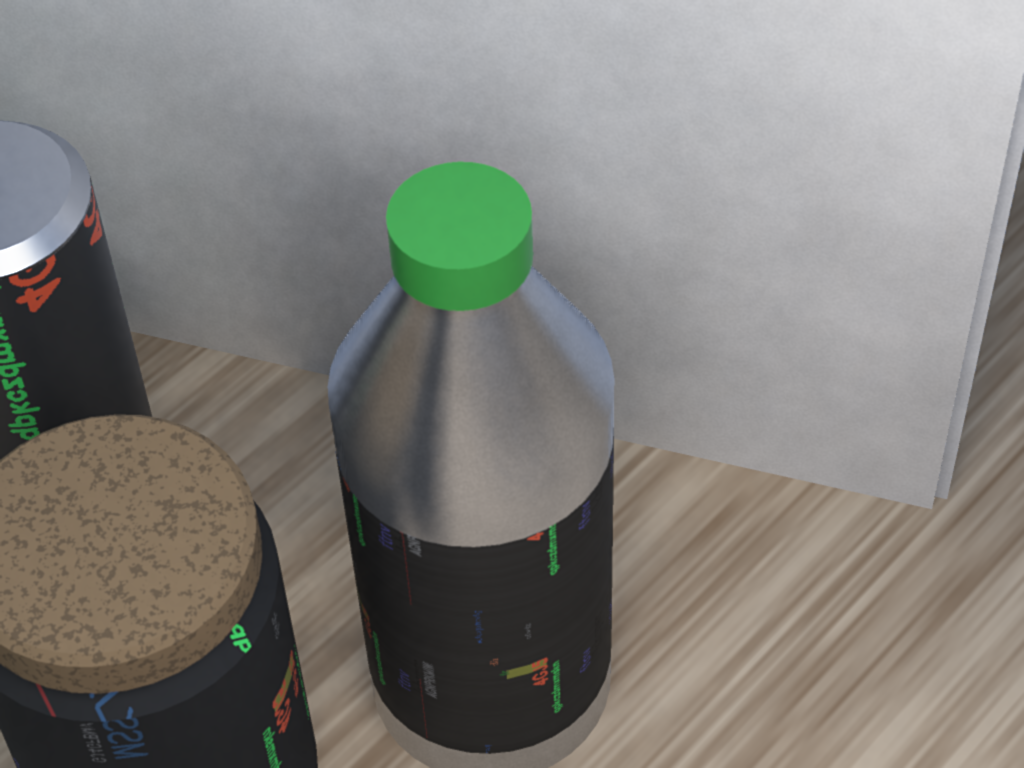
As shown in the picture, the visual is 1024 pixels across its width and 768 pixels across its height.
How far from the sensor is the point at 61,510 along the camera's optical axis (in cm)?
49.0

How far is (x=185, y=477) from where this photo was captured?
0.495 meters

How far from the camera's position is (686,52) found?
51.8cm

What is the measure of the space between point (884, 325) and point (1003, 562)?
0.287 ft

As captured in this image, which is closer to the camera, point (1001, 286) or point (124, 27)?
point (124, 27)

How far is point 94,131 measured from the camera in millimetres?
606

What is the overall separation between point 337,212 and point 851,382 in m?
0.147

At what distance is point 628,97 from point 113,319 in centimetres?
14.2

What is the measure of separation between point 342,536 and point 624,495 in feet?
0.267

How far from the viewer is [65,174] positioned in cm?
53.1

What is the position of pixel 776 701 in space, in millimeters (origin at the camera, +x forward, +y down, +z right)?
(589, 85, 71)

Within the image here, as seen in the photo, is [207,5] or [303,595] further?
[303,595]

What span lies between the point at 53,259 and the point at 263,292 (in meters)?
0.123

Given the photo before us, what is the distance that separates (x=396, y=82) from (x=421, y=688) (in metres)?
0.152

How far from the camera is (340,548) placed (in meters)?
0.623

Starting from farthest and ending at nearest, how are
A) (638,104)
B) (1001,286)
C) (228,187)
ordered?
1. (1001,286)
2. (228,187)
3. (638,104)

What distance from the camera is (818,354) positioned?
1.930ft

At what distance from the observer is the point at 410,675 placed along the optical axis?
0.545 m

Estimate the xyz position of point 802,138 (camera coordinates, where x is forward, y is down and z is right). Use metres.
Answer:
(0.528, -0.059, 0.070)

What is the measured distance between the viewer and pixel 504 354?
0.465 m

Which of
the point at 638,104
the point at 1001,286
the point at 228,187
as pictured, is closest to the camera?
the point at 638,104

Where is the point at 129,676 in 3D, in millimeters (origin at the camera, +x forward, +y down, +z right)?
(472, 63, -82)

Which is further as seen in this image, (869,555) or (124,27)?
(869,555)
